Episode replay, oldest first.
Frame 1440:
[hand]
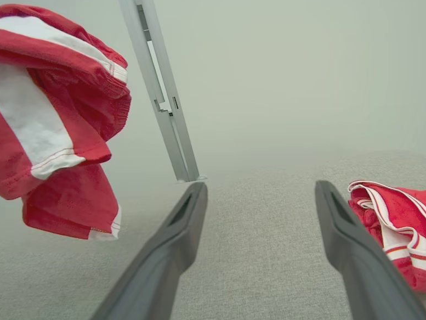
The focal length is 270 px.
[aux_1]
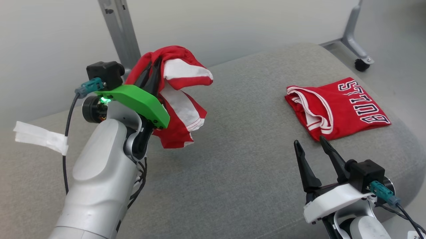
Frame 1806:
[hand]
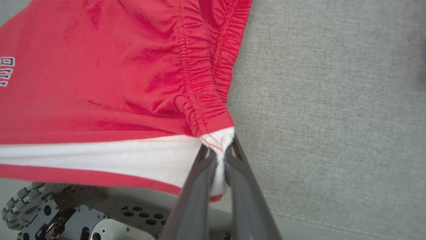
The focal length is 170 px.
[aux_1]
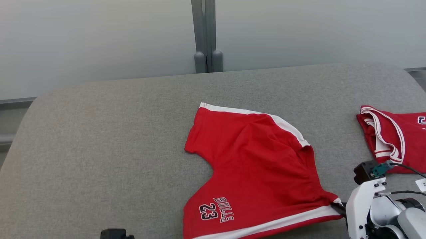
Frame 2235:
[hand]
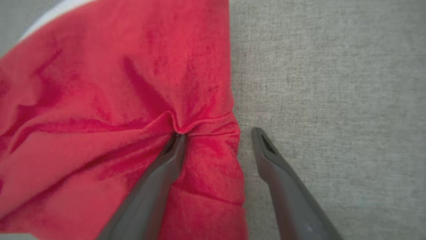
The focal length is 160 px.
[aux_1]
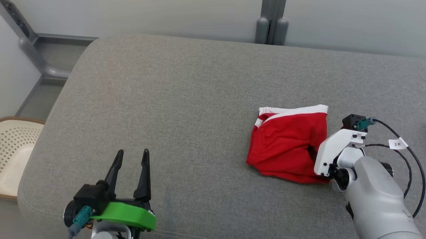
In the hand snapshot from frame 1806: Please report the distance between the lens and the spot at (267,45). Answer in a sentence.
From the lens, the spot at (267,45) is about 13.8 centimeters away.

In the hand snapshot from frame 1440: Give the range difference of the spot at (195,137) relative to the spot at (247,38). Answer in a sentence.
The depth offset of the spot at (195,137) relative to the spot at (247,38) is 12.4 centimeters.

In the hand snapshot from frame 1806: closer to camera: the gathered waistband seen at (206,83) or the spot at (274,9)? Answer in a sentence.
For the gathered waistband seen at (206,83) versus the spot at (274,9), closer to the camera is the gathered waistband seen at (206,83).

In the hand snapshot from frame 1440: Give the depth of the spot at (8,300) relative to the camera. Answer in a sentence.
Judging by eye, the spot at (8,300) is 35.8 centimeters from the camera.

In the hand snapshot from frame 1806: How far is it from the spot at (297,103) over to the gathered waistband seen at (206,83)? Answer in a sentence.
The estimated distance from the gathered waistband seen at (206,83) to the spot at (297,103) is 7.3 centimeters.

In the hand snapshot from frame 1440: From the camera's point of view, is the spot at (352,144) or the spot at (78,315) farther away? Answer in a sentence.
Ranking the spot at (78,315) and the spot at (352,144) by depth, the farther comes out as the spot at (352,144).

